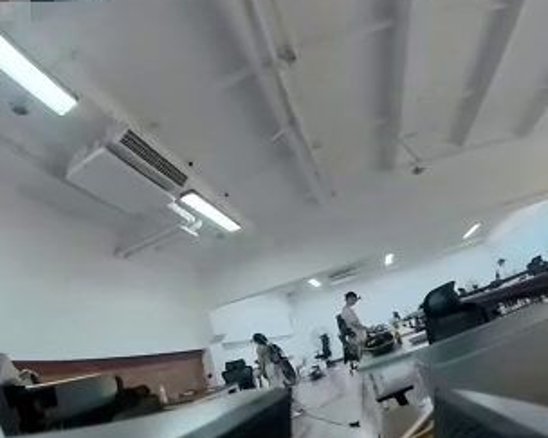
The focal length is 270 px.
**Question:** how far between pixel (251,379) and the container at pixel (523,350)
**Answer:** 15.2 ft

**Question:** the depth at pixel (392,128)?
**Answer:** 11.9 ft

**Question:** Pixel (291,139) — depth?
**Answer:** 11.0 ft

